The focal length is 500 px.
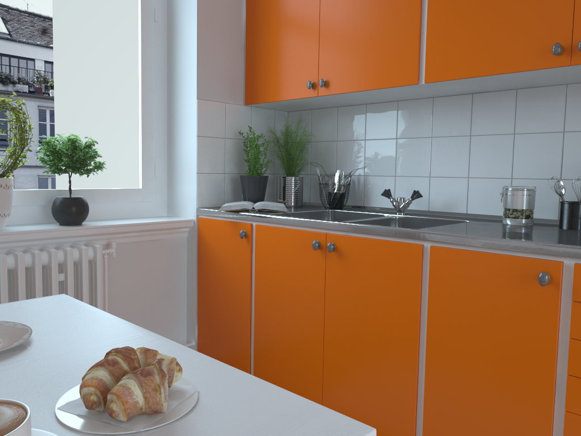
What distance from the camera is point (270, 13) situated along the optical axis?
2.57 metres

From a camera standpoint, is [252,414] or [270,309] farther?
[270,309]

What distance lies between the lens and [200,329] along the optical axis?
260 centimetres

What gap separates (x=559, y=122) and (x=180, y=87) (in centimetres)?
176

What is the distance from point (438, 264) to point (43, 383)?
1.30 m

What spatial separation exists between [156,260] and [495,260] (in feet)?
5.29

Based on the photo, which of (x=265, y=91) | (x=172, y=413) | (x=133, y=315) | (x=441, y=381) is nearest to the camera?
(x=172, y=413)

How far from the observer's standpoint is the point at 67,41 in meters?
2.30

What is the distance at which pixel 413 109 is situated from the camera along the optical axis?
7.97 feet

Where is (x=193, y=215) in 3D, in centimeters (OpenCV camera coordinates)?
(-42, 2, 260)

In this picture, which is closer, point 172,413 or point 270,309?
point 172,413

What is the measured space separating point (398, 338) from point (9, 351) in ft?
4.36

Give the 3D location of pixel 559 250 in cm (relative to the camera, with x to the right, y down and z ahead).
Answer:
(79, 10, 140)

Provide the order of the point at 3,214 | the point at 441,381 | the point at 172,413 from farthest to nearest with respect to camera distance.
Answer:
1. the point at 3,214
2. the point at 441,381
3. the point at 172,413

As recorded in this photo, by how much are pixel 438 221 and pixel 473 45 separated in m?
0.73

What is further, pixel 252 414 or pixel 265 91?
pixel 265 91

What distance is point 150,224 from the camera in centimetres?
241

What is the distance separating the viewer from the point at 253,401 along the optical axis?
24.4 inches

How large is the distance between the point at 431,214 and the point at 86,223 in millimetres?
1599

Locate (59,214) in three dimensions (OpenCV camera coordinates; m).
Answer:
(-0.93, 0.01, 2.17)

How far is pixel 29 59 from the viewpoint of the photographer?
2.19 meters

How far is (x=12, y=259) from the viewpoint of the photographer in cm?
195

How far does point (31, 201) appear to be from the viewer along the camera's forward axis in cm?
223
